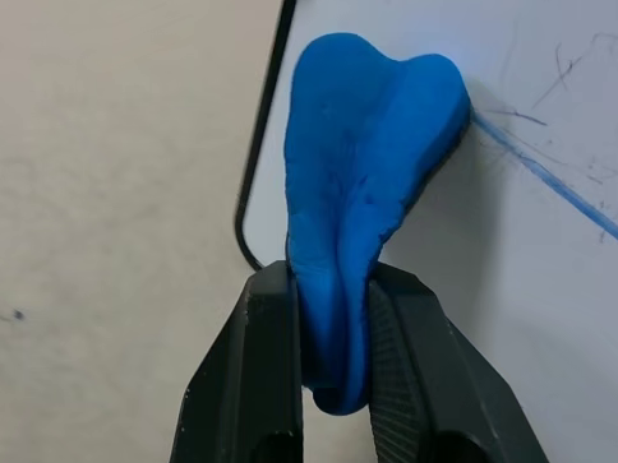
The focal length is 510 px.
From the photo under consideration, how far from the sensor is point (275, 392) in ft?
0.21

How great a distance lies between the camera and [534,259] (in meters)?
0.10

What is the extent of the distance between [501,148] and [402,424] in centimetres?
6.2

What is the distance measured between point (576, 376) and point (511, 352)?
1.3 cm

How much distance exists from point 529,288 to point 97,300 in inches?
4.71

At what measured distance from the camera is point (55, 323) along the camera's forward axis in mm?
146

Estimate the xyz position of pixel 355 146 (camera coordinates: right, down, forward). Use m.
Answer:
(0.009, -0.017, 0.098)

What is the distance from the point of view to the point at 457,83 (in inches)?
3.89

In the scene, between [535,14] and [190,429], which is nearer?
[190,429]

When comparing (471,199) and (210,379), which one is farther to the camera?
(471,199)

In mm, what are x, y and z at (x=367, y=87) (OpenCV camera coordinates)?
(11, -28, 99)

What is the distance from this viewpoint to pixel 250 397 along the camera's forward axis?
6.2 cm

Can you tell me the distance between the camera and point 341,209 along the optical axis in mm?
94

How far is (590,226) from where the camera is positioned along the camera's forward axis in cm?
9.6

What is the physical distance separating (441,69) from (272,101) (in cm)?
5.6

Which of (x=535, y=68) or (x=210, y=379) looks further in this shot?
(x=535, y=68)

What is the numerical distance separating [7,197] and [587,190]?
7.37 inches

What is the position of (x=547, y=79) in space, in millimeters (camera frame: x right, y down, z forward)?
(44, -28, 95)

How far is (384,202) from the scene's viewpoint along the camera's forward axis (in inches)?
3.69

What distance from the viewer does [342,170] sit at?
9.6 centimetres
